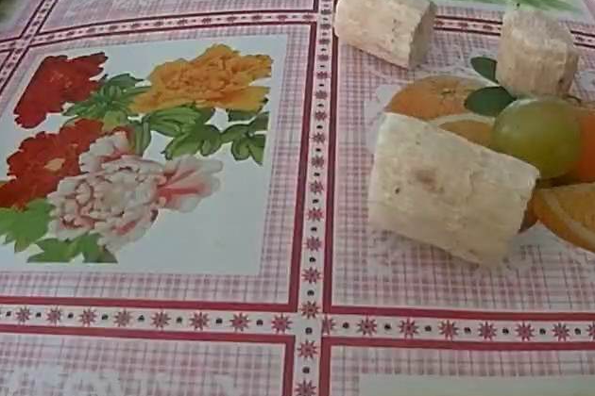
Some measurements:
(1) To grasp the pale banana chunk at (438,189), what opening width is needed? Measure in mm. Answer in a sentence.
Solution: The true width of the pale banana chunk at (438,189) is 34 mm.
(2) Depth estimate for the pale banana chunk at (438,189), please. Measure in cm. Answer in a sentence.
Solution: The camera is separated from the pale banana chunk at (438,189) by 12.1 cm.
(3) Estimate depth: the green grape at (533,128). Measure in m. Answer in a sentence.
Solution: In camera coordinates, the green grape at (533,128) has a depth of 0.140 m.
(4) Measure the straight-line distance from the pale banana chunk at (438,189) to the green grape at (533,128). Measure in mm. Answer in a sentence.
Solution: The vector from the pale banana chunk at (438,189) to the green grape at (533,128) has a length of 41 mm.
